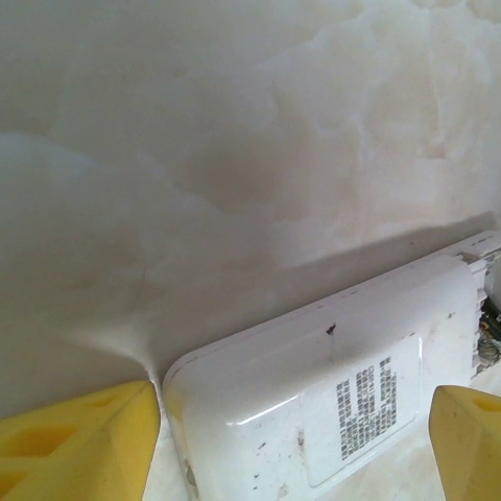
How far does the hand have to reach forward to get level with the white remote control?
around 0.7cm
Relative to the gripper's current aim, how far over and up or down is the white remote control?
right: 0.4cm / up: 0.5cm
